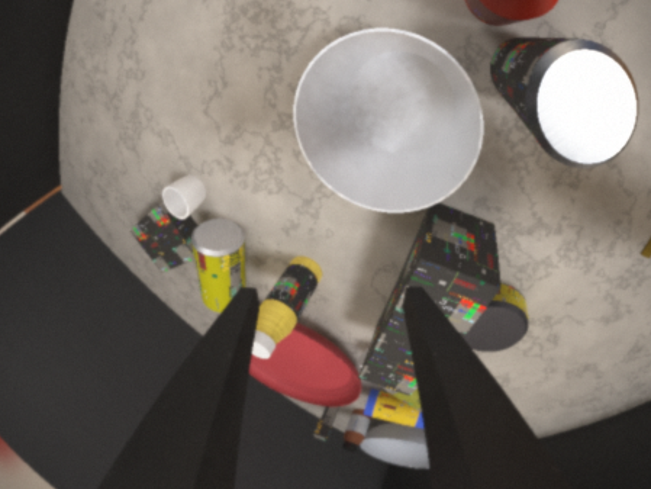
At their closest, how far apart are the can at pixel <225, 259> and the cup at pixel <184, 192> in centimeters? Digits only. 1.8
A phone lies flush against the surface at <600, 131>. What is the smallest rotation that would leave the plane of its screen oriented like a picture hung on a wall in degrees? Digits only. 90
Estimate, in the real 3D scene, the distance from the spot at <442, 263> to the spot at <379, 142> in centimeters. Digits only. 11.7
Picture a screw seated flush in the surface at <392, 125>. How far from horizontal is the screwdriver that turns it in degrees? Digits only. 90
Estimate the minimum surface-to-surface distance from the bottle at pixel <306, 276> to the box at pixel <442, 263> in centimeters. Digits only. 8.5
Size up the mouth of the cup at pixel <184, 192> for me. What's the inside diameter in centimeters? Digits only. 4.0
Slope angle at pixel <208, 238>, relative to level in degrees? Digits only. 90
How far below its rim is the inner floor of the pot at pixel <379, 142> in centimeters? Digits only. 7.1
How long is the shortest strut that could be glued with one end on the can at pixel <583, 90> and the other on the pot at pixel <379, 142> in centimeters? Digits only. 1.6
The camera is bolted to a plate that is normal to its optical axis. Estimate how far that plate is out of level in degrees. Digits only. 43
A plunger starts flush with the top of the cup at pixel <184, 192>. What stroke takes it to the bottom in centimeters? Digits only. 3.0
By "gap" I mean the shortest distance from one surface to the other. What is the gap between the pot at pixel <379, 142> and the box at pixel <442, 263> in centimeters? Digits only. 3.0
